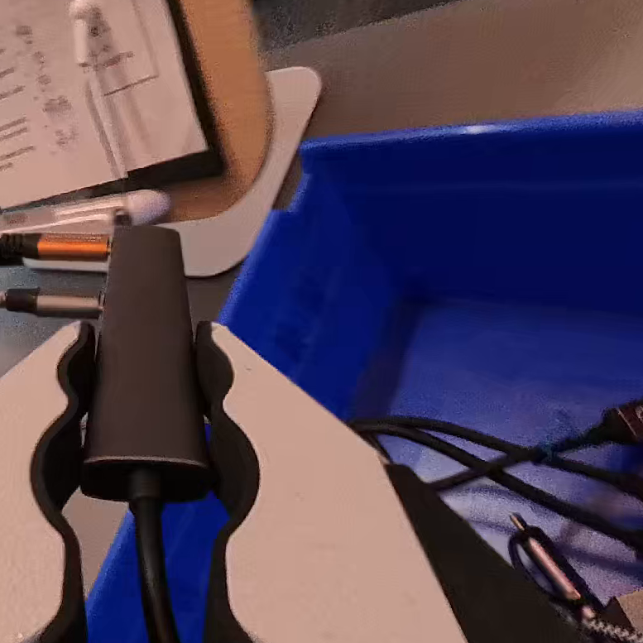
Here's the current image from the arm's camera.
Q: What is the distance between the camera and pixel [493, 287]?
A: about 13in
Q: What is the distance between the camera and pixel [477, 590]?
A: about 3in
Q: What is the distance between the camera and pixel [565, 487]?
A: about 11in
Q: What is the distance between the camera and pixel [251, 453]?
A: about 4in
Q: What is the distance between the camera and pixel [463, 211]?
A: about 12in
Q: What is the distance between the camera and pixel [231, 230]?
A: about 17in
